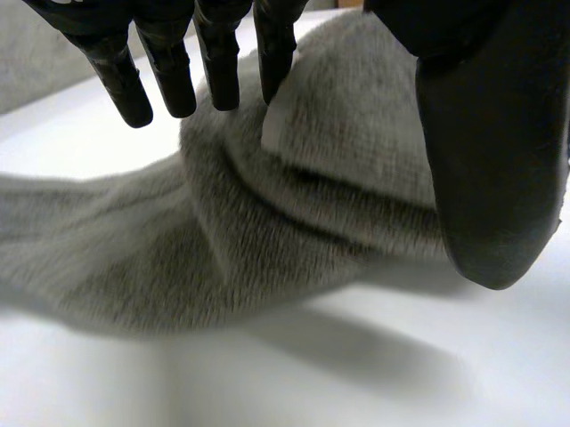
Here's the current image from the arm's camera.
Compute the depth of the spot at (83,58) in camera coordinates.
a. 102cm b. 41cm c. 65cm d. 26cm
Answer: c.
What distance separates the spot at (286,294) from the camera?
a. 7cm b. 17cm c. 27cm d. 11cm
Answer: b.
Distance of the spot at (19,144) from the lens?
a. 31cm b. 44cm
Answer: b.
Find the real distance, not the image one, between the spot at (57,110) and the spot at (83,58).
a. 17cm b. 7cm c. 11cm
Answer: a.
I need to know if the spot at (15,124) is closer than 120cm to the camera.
a. No b. Yes
Answer: b.
Estimate the camera's range to the spot at (61,101).
a. 27cm b. 254cm c. 57cm d. 120cm
Answer: c.
What's the camera depth reading for the spot at (32,100)?
a. 29cm b. 60cm c. 41cm
Answer: b.
